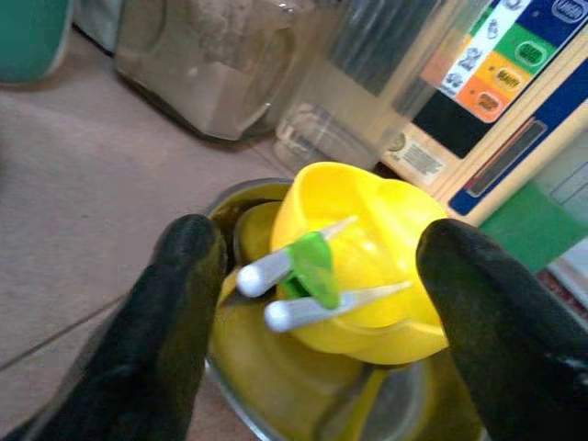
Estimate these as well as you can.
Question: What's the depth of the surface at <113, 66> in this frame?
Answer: 265 mm

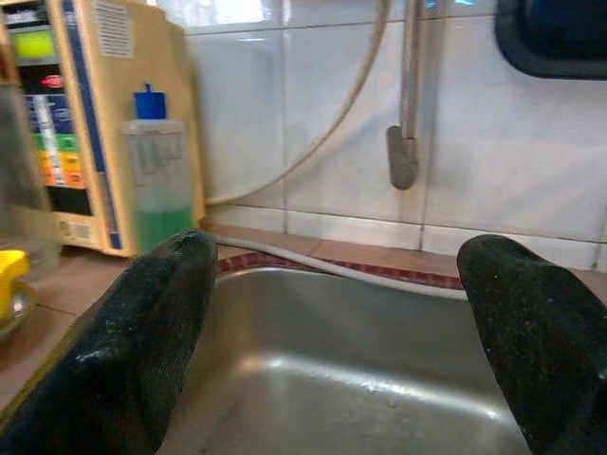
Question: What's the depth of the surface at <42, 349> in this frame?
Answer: 302 mm

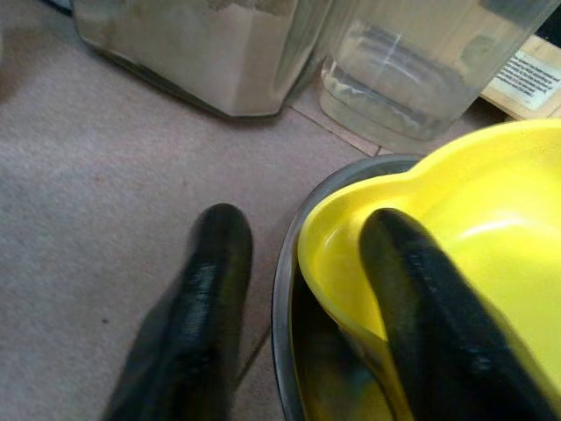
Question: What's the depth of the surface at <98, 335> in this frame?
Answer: 102 mm

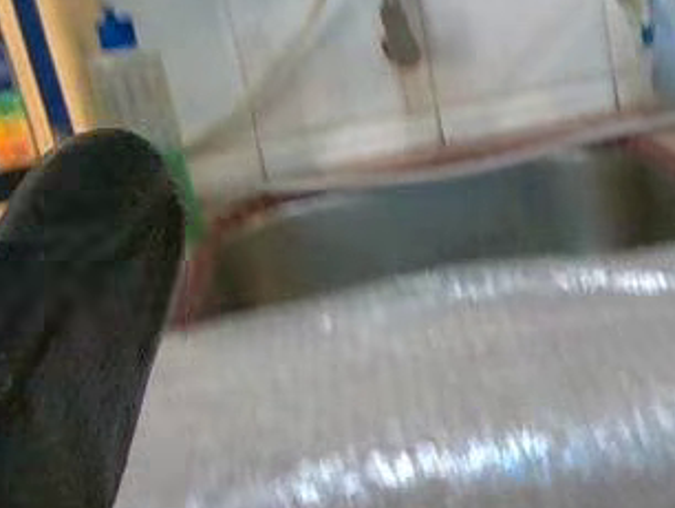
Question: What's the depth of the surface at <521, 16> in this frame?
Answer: 875 mm

